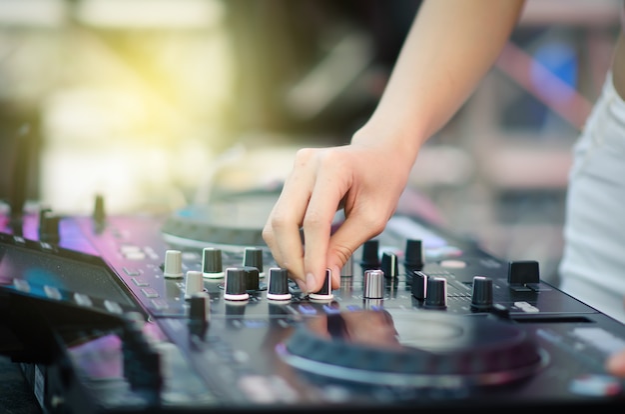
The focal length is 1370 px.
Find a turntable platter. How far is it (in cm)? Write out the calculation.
Position in the image: (412, 348)
Opposite edges: (279, 344), (546, 354)
Size in the image = √((546 - 279)² + (354 - 344)²) = 267 px
True size ≈ 16.5 cm
Depth = focal length · true size / size in the image = 1370 · 16.5 / 267 = 84.7 cm
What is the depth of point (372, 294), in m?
1.042
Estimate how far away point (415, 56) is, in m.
1.298
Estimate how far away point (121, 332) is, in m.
0.908
